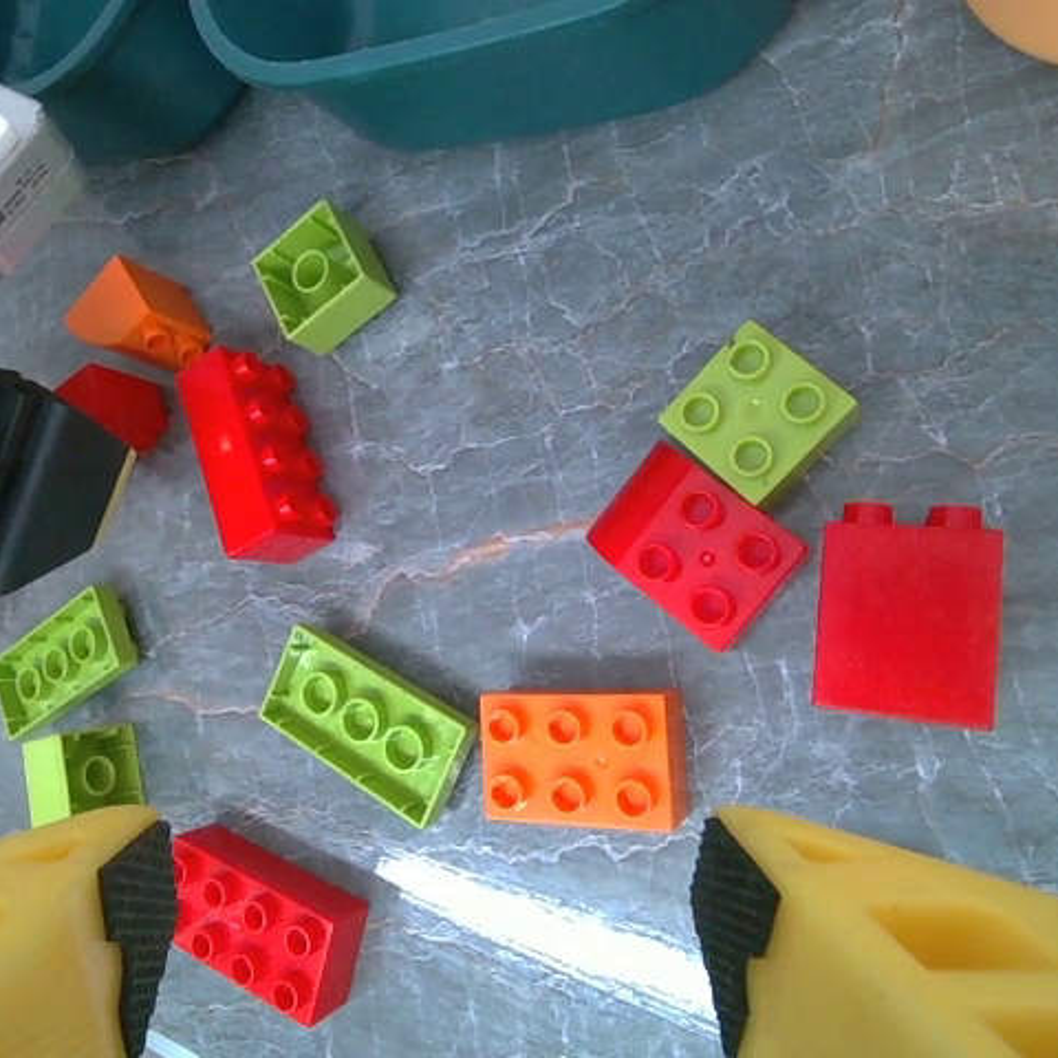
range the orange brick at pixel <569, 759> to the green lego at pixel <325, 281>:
15.3 centimetres
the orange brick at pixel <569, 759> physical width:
3.2 centimetres
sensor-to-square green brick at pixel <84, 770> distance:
28.7 centimetres
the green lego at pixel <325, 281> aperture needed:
3.5 centimetres
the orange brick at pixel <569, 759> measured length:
5.0 centimetres
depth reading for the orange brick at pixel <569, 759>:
21.1 centimetres
